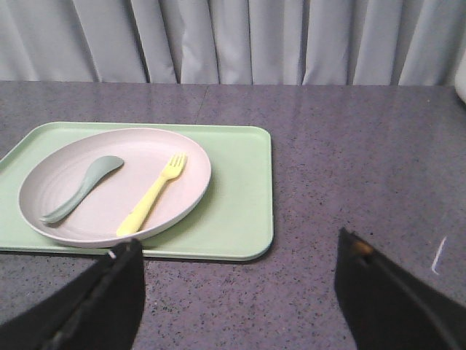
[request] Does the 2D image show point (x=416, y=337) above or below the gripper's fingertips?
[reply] below
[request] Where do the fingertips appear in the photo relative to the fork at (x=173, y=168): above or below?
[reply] below
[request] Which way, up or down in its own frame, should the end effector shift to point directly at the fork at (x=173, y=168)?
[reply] down
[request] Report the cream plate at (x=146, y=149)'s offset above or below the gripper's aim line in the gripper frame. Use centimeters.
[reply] down by 8.9 centimetres
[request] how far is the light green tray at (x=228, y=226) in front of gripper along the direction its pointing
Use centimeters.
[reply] ~25.8 centimetres
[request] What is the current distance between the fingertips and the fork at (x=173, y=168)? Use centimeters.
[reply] ~37.9 centimetres
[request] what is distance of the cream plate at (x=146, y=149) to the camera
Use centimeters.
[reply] ~52.4 centimetres
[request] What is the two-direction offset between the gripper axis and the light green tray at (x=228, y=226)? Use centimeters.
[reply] left by 0.7 centimetres, down by 13.5 centimetres
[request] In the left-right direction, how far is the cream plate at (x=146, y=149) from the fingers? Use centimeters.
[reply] left by 12.9 centimetres
